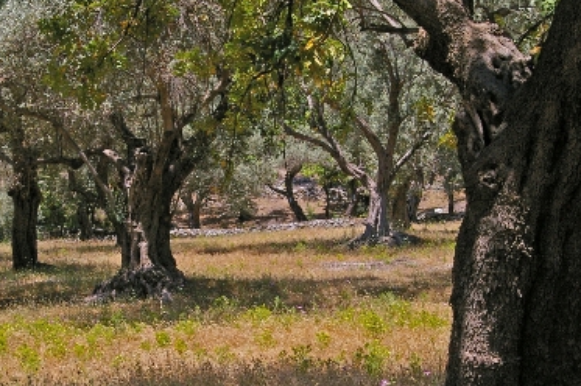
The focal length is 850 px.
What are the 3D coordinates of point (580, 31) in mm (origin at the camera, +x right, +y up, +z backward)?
(1471, 818, -4363)

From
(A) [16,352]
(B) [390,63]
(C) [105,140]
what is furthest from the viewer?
(B) [390,63]

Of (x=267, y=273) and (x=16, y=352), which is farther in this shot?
(x=267, y=273)

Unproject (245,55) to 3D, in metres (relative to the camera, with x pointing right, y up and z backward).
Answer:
(-0.39, 1.17, -7.25)

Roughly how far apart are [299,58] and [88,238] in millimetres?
42479

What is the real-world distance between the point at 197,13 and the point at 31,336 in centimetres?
626

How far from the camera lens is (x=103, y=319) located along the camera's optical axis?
13597mm

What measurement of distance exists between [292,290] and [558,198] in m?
13.5

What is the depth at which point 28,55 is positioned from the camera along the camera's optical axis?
1617cm

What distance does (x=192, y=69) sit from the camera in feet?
29.4

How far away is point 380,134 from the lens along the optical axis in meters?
36.4

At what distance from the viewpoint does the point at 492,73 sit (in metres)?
4.79

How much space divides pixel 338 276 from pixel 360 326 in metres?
9.01

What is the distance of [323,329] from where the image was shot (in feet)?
38.9

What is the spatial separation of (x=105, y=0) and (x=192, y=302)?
9.46 meters

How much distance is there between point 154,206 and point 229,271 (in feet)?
15.3

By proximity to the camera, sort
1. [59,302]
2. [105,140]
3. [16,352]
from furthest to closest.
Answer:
[105,140]
[59,302]
[16,352]

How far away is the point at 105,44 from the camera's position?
7404 mm

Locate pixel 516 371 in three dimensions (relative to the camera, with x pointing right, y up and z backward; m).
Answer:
(1.19, -0.94, -4.46)

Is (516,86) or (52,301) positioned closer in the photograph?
(516,86)

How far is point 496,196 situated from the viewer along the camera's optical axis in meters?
4.46

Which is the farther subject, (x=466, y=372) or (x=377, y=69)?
(x=377, y=69)

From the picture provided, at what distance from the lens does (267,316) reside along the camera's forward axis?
13.2 m
